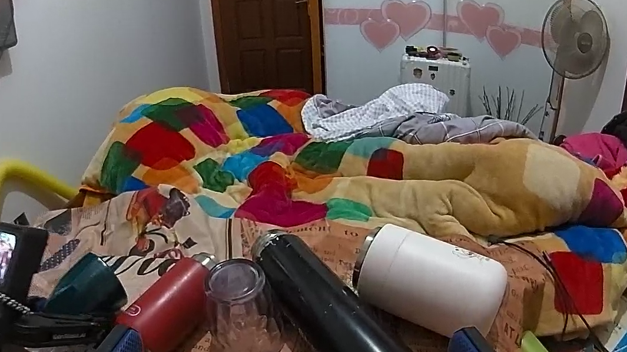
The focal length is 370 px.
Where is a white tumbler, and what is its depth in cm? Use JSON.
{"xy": [442, 287], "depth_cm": 28.6}
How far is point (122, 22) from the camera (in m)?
1.628
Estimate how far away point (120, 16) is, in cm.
160.1
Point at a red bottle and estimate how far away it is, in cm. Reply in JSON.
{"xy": [167, 311], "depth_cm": 31.6}
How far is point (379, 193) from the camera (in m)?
0.688
